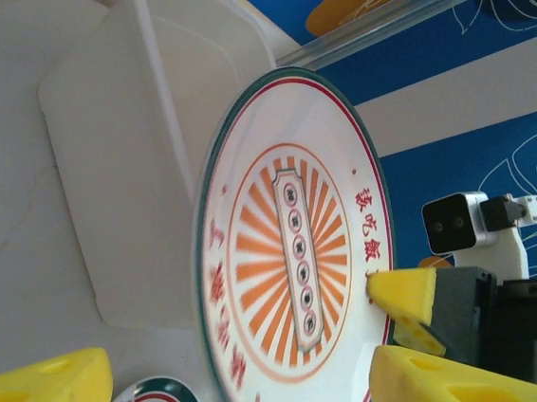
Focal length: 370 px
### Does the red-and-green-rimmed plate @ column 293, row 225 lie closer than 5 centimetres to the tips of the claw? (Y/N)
N

